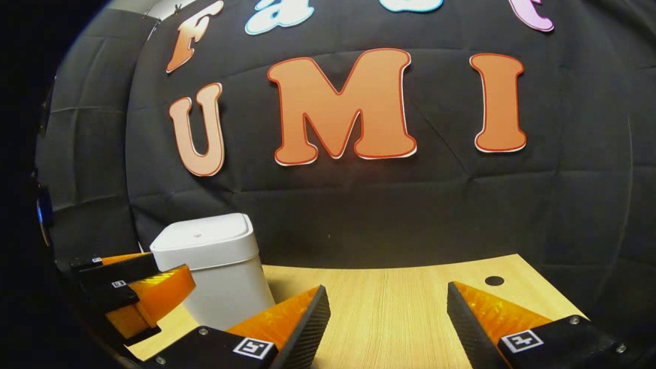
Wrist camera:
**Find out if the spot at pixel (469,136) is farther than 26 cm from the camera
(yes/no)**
Yes

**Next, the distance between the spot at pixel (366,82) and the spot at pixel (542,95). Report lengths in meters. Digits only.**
0.589

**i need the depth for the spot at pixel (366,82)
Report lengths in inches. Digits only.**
22.5

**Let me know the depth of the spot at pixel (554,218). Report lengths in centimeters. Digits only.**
55.0

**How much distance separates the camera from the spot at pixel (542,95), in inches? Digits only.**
19.3

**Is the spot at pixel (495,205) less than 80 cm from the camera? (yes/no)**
Yes

